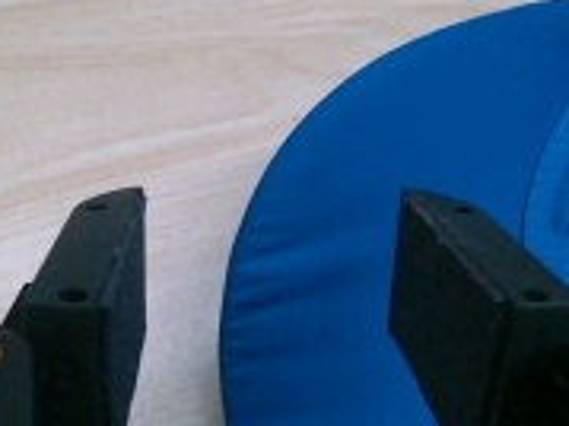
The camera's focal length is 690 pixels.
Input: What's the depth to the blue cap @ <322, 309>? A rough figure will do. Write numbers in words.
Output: Fourteen centimetres.
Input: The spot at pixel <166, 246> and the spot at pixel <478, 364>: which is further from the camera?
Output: The spot at pixel <166, 246>.
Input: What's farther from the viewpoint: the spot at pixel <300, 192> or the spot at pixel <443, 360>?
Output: The spot at pixel <300, 192>.
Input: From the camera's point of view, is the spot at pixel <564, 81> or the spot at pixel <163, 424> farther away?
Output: The spot at pixel <564, 81>.
